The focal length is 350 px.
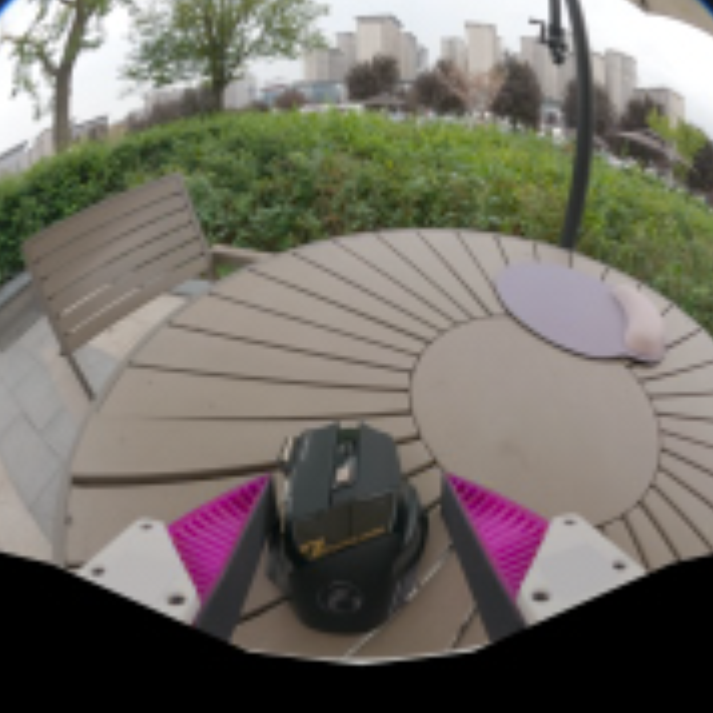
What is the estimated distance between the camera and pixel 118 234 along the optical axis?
0.661 m

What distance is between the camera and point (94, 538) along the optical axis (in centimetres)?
15.8

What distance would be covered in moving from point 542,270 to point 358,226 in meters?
1.482

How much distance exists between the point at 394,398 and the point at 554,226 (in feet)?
5.214

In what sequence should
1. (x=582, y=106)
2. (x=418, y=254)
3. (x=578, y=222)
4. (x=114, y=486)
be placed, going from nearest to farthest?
1. (x=114, y=486)
2. (x=418, y=254)
3. (x=582, y=106)
4. (x=578, y=222)

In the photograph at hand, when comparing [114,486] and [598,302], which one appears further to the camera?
[598,302]

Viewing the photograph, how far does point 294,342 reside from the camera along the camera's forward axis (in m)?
0.326

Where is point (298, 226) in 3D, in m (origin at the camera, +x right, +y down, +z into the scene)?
(-0.340, -0.757, 1.928)

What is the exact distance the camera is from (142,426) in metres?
0.241

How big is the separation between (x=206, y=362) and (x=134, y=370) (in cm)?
8.0

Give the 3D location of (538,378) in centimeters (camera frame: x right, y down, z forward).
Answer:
(16.2, 2.0, 28.2)

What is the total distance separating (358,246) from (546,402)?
0.360 meters

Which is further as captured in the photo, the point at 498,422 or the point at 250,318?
the point at 250,318

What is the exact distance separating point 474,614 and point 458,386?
180 mm

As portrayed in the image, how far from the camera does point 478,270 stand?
0.450 meters

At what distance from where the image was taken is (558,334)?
32.7 cm

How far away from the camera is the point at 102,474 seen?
0.656 feet

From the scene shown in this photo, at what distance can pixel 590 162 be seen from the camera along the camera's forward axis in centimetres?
67.2

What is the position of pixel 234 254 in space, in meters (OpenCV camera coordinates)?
(-0.318, -0.264, 0.846)

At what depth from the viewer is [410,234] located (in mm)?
554

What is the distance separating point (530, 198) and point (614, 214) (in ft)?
1.974

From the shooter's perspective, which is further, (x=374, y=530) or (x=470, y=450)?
(x=470, y=450)

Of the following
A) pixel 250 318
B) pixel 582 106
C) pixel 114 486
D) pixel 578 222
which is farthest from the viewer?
pixel 578 222
